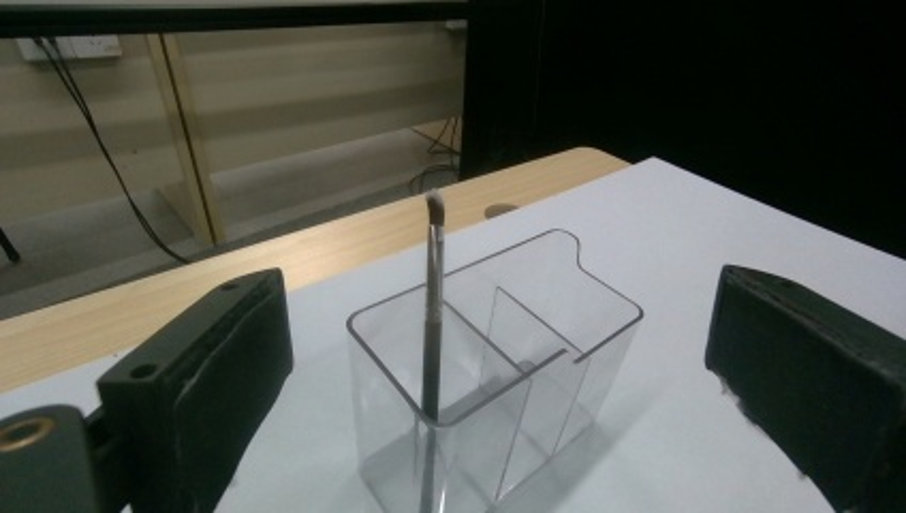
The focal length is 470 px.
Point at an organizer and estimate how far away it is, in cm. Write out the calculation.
Pixel: (539, 323)
Edge pixels: (358, 436), (640, 319)
Size in the image = sqrt((640 - 358)^2 + (436 - 319)^2) = 305 px
True size: about 13.7 cm
Depth = focal length * true size / size in the image = 470 * 13.7 / 305 = 21.1 cm
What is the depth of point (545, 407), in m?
0.19
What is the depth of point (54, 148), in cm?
103.8
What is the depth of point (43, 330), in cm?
31.1
